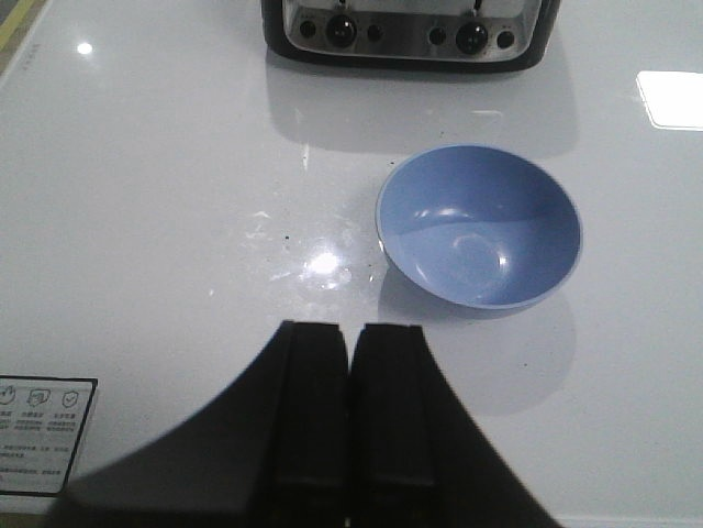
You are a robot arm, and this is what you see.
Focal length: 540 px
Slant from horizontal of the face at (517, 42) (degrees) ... 73°
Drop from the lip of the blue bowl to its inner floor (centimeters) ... 5.0 cm
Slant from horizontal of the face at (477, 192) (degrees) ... 57°
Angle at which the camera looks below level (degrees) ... 58°
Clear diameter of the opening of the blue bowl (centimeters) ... 12.5 cm
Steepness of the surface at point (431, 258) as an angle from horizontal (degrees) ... 6°
